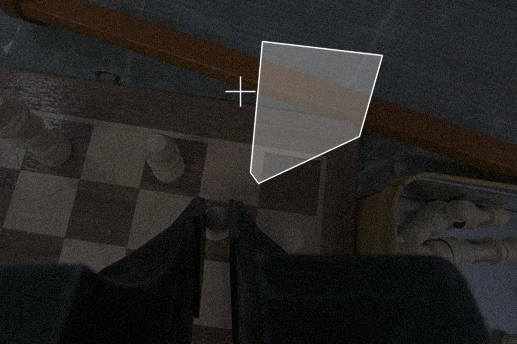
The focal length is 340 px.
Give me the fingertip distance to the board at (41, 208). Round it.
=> About 0.09 meters
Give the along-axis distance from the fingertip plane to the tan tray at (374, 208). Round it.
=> About 0.01 meters
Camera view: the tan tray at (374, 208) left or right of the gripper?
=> Right
